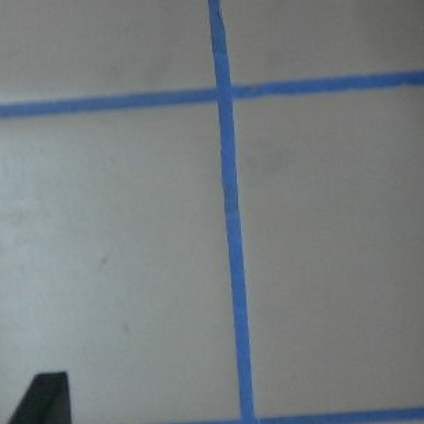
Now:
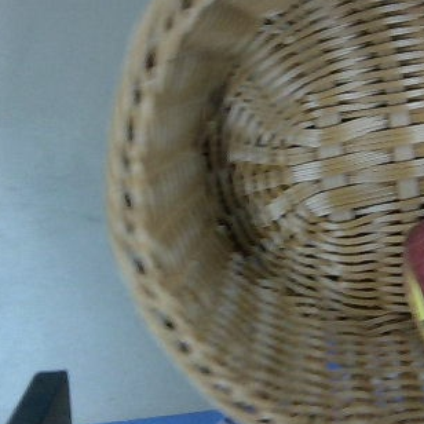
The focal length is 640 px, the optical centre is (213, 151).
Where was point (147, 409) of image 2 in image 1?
out of view
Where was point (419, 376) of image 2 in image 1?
out of view
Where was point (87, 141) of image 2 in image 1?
out of view
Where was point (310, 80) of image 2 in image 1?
out of view
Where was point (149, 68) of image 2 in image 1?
out of view
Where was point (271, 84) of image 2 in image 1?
out of view
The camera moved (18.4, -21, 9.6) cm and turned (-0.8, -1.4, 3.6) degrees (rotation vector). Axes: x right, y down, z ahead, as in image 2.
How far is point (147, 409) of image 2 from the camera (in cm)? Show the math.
Same point in image 1: out of view, so can't triangulate
Depth ≈ 33.1 cm
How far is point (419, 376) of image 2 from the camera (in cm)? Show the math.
Same point in image 1: out of view, so can't triangulate
Depth ≈ 28.6 cm
